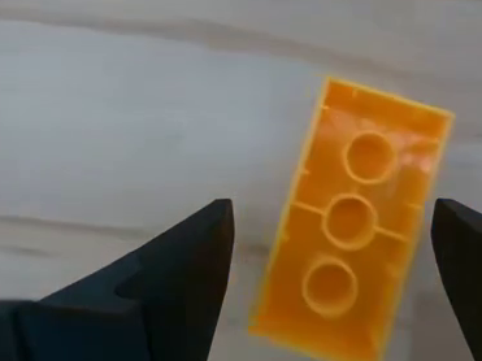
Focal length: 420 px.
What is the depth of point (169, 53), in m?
0.133
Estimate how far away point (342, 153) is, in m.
0.104
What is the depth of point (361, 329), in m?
0.100
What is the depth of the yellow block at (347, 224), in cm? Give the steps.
Real span ~ 3.3 cm
Opposite edges: (286, 206), (415, 245)
Span in the image = sqrt((415 - 286)**2 + (245 - 206)**2) = 135 px
Depth = focal length * real span / span in the image = 420 * 3.3 / 135 = 10.3 cm
